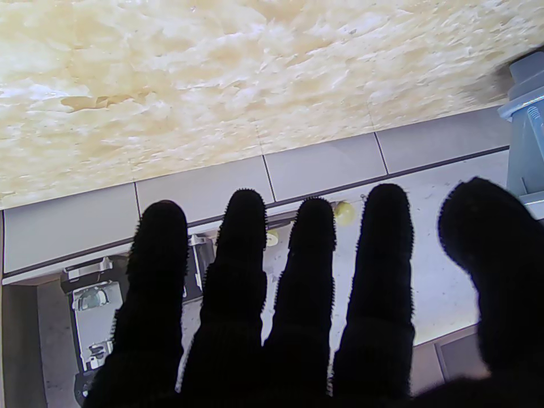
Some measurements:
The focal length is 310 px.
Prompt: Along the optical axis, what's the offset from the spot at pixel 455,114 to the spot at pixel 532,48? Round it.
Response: -23 centimetres

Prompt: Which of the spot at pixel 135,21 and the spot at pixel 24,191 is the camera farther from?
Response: The spot at pixel 24,191

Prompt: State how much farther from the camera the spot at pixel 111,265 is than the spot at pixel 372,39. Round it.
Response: 22 centimetres

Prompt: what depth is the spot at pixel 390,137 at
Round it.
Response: 63 centimetres

